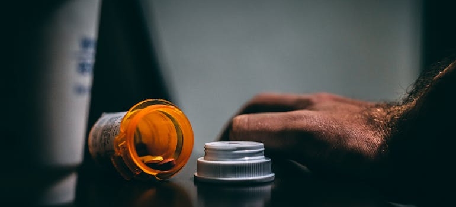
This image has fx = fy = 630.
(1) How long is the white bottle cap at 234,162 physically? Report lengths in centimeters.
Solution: Roughly 3.6 centimeters at its longest.
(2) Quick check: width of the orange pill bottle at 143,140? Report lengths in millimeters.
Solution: It measures about 39 millimeters.
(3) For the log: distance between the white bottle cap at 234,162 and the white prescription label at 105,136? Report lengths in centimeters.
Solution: It's about 6.9 centimeters.
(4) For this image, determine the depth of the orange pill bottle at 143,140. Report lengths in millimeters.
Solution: Somewhere near 333 millimeters.
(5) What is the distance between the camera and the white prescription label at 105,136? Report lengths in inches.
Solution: The white prescription label at 105,136 sits about 12.7 inches away.
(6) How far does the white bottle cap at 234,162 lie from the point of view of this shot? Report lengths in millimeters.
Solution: The camera is 303 millimeters from the white bottle cap at 234,162.
